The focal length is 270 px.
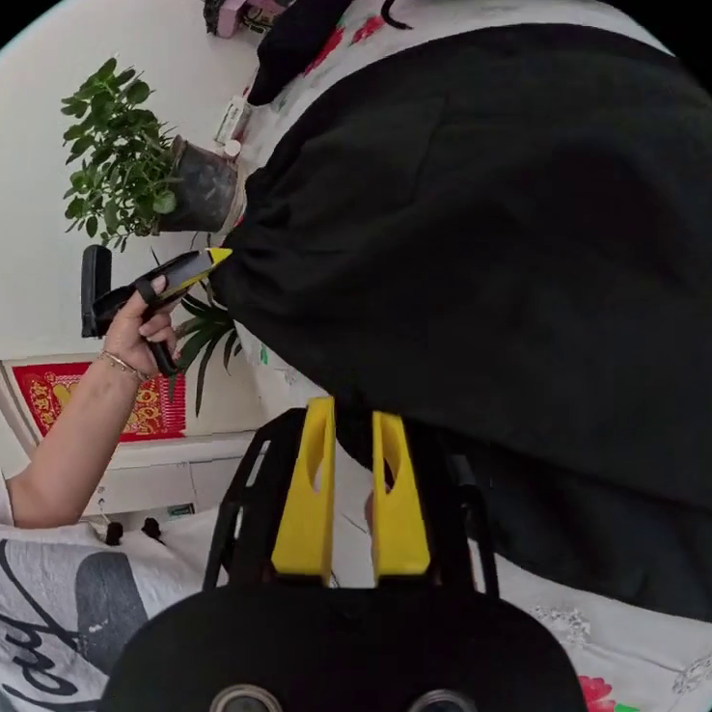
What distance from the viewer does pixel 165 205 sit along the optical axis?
0.435 m

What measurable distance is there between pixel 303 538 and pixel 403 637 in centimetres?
3.5

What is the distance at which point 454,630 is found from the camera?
1.26 inches

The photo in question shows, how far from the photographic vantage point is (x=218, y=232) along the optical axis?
2.150 ft

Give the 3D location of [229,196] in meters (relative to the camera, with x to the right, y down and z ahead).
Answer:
(-0.303, -0.414, 0.585)

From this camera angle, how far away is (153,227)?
1.732 feet

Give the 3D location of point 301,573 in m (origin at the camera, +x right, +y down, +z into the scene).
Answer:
(-0.012, 0.051, 0.049)

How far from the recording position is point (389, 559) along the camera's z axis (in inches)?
2.09

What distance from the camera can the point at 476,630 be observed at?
3.1cm

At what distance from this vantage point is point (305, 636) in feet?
0.101

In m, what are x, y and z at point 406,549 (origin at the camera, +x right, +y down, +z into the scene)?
(0.014, 0.047, 0.056)

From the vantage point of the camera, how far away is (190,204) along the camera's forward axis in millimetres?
529

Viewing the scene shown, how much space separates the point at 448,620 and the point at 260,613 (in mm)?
38

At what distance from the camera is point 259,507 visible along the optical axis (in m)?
0.065

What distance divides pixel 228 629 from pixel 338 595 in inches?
0.93
